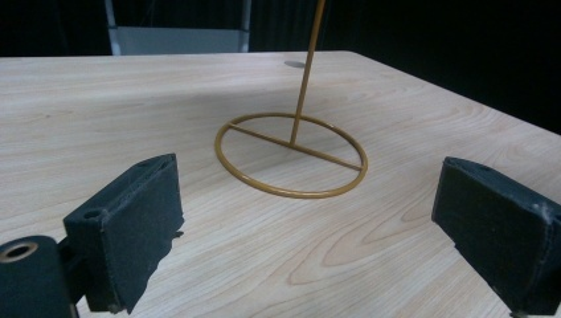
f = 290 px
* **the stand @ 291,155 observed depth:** 30 centimeters
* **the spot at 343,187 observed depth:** 26 centimeters
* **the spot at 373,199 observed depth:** 26 centimeters
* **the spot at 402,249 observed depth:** 21 centimeters
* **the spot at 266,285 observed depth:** 17 centimeters
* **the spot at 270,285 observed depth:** 17 centimeters
